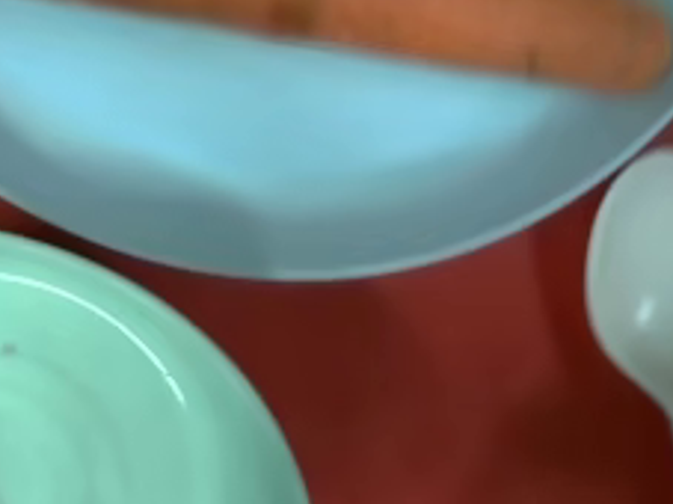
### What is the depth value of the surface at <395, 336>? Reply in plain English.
The surface at <395, 336> sits about 20.0 centimeters away.

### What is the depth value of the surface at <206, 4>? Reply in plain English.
The surface at <206, 4> sits about 15.3 centimeters away.

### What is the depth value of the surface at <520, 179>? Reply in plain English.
The surface at <520, 179> sits about 18.3 centimeters away.

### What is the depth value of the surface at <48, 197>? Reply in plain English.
The surface at <48, 197> sits about 16.6 centimeters away.

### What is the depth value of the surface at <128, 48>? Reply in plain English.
The surface at <128, 48> sits about 17.6 centimeters away.

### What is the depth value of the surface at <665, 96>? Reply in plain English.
The surface at <665, 96> sits about 18.0 centimeters away.

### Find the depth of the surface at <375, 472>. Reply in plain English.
The surface at <375, 472> sits about 20.5 centimeters away.

